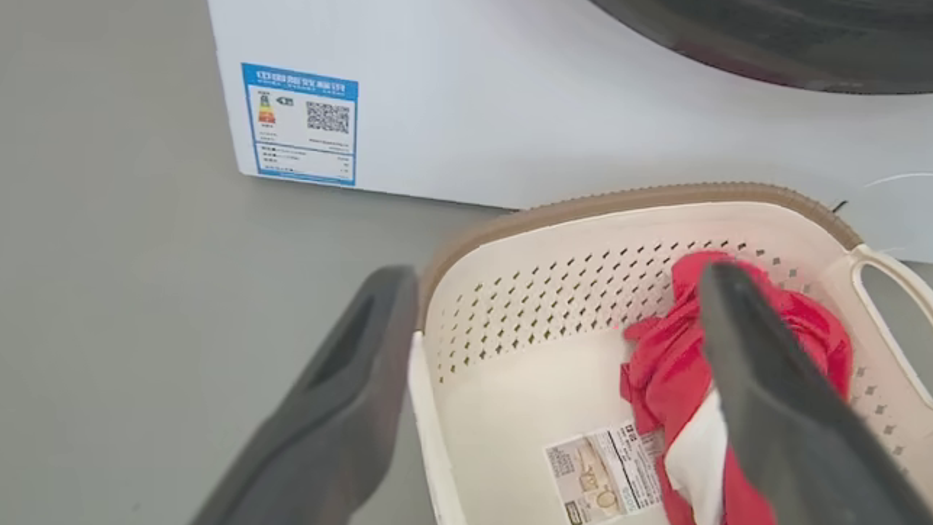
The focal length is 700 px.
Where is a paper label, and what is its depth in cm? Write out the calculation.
Pixel: (607, 486)
Edges: (598, 430), (625, 514)
Size in pixels = √((625 − 598)² + (514 − 430)²) = 88 px
Actual size ≈ 5.4 cm
Distance from the camera = focal length × actual size / size in pixels = 700 × 5.4 / 88 = 43.0 cm
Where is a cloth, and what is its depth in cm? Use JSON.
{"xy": [665, 385], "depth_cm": 44.1}
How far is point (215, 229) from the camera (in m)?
0.487
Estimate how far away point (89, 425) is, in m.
0.400
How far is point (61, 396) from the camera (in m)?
0.406
